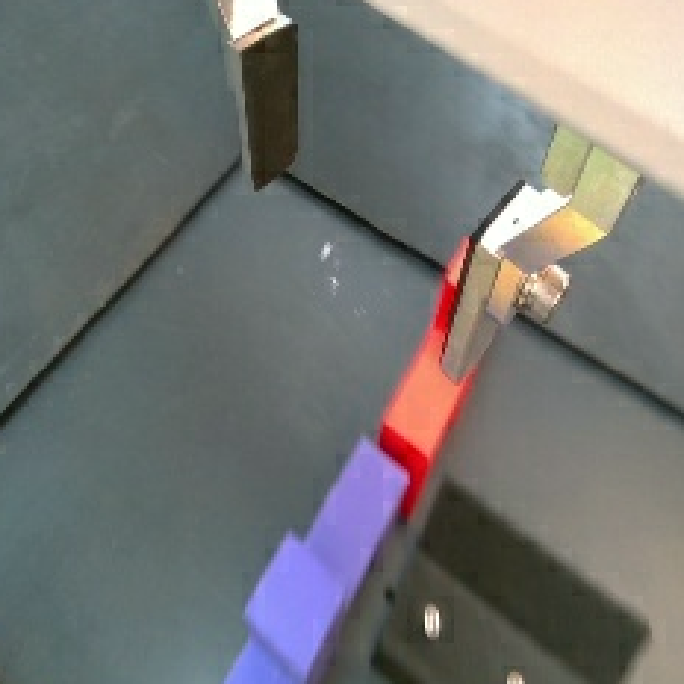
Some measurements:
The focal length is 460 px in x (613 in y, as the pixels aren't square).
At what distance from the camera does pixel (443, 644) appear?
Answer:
The camera is 0.264 metres from pixel (443, 644).
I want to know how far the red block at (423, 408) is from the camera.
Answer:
The depth is 0.264 metres.
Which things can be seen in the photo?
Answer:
A red block, a blue-purple stepped block, two metal gripper fingers and a dark rectangular recess or part with screws are in view, with dark grey panels around them.
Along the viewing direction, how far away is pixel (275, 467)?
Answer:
Around 0.315 metres.
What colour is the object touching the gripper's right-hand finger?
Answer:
Red
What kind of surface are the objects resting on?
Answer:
A smooth, dark grey surface
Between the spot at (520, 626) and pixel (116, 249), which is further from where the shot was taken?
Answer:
Pixel (116, 249), it's more distant.
